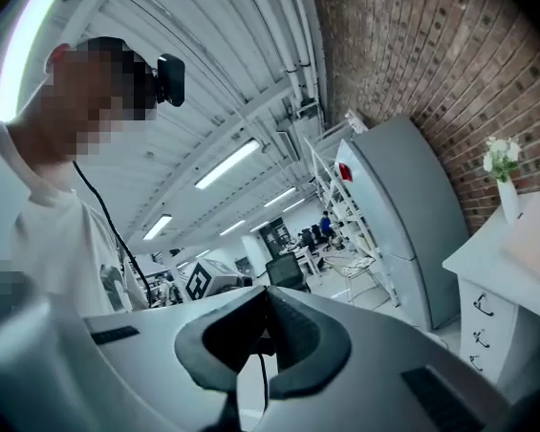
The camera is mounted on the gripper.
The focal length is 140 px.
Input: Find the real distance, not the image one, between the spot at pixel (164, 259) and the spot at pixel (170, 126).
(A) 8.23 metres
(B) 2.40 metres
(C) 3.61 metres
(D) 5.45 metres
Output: C
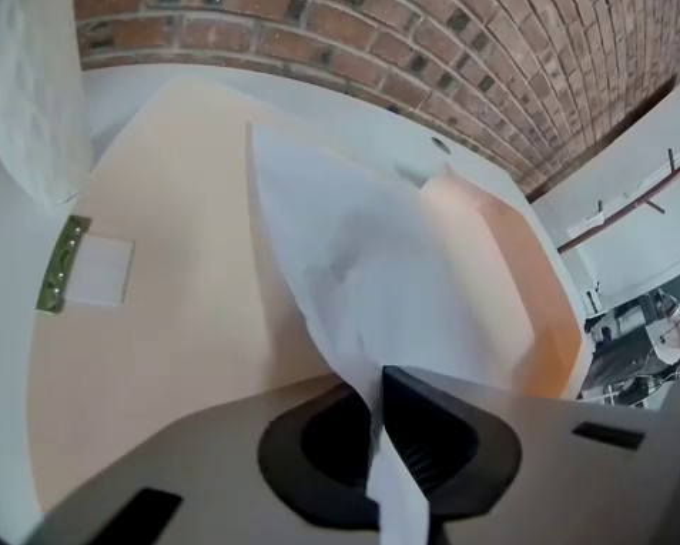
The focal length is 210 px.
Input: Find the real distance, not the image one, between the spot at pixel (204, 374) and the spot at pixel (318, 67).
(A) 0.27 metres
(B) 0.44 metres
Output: B
